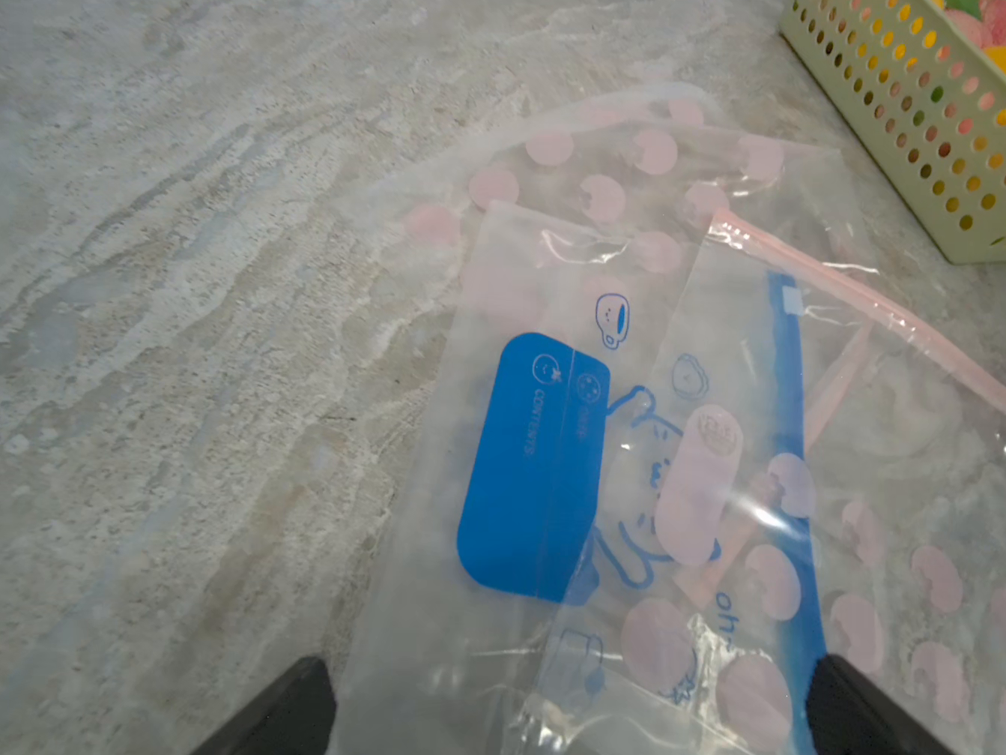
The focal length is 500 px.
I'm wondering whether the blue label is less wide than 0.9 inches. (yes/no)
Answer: no
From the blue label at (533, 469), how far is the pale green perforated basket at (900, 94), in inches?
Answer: 14.4 inches
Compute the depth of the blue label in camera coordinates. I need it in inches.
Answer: 7.1 inches
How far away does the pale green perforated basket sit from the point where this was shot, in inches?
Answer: 13.7 inches
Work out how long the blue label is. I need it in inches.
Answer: 3.6 inches
